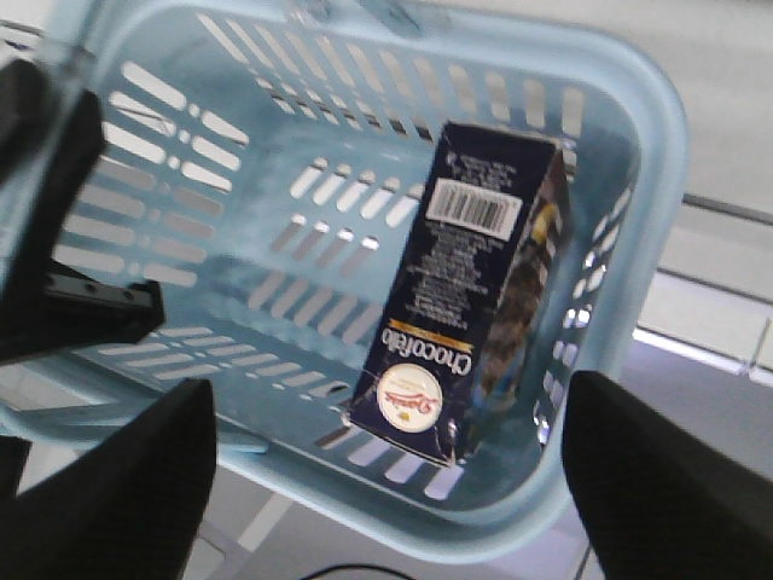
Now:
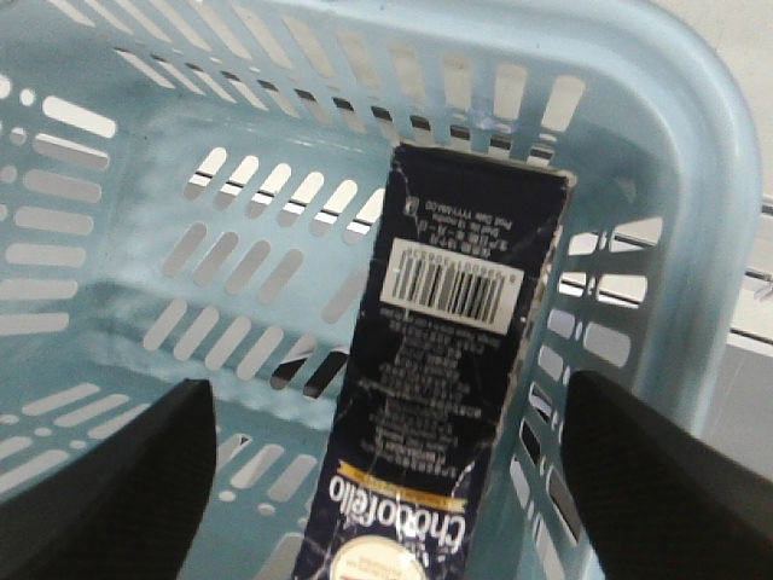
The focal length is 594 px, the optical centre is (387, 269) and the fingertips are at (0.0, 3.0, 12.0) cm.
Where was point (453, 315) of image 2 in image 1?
[472, 226]
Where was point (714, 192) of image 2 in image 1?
[656, 164]
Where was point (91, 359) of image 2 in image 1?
[208, 311]
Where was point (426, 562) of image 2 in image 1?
[442, 381]
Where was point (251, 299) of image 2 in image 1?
[335, 273]
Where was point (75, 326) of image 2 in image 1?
[200, 285]
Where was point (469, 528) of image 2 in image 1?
[474, 364]
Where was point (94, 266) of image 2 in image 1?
[219, 242]
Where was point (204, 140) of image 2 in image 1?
[311, 153]
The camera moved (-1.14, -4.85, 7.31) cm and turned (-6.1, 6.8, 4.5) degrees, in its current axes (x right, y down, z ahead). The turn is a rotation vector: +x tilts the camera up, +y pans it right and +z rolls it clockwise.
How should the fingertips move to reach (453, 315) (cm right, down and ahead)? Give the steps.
Same point in image 1: (472, 226)
Lens distortion: small
With the camera's turn undone = (472, 226) rotated by (6.1, -6.8, -4.5) degrees = (395, 159)
Shift in y = 159 − 315 = -156 px
Pixels from centre = 159 − 269 = -110 px
Depth = (focal length × move down − pixels from centre × move ahead) ÷ shift = (594 × (-4.85) − (-110) × 7.31) ÷ (-156) = (-2880.9 − (-804.1)) ÷ (-156) = -2076.8 ÷ (-156) = 13.3 cm
Right of the camera = (x − centre x) × depth ÷ focal length = (453 − 387) × 13.3 ÷ 594 = 1.5 cm
Down from the camera = (y − centre y) × depth ÷ focal length = (315 − 269) × 13.3 ÷ 594 = 1.0 cm
From the fingertips = (right, down, depth) − fingertips = (1.5, 1.0, 13.3) − (0.0, 3.0, 12.0) = (1.5, -2.0, 1.3) cm
Would the fingertips close on that exact spot? no
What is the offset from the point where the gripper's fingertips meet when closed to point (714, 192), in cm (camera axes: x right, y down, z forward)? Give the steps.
Same point in image 1: (656, 164)
Lens distortion: small
With the camera's turn undone = (656, 164) rotated by (6.1, -6.8, -4.5) degrees = (570, 86)
Shift in x = 570 − 714 = -144 px
Pixels from centre = 570 − 387 = 183 px
Depth = (focal length × move right − pixels from centre × move ahead) ÷ shift = (594 × (-1.14) − 183 × 7.31) ÷ (-144) = (-677.16 − 1337.73) ÷ (-144) = -2014.89 ÷ (-144) = 14.0 cm
Right of the camera = (x − centre x) × depth ÷ focal length = (714 − 387) × 14.0 ÷ 594 = 7.7 cm
Down from the camera = (y − centre y) × depth ÷ focal length = (192 − 269) × 14.0 ÷ 594 = -1.8 cm
From the fingertips = (right, down, depth) − fingertips = (7.7, -1.8, 14.0) − (0.0, 3.0, 12.0) = (7.7, -4.8, 2.0) cm
Would the fingertips close on that exact spot? no
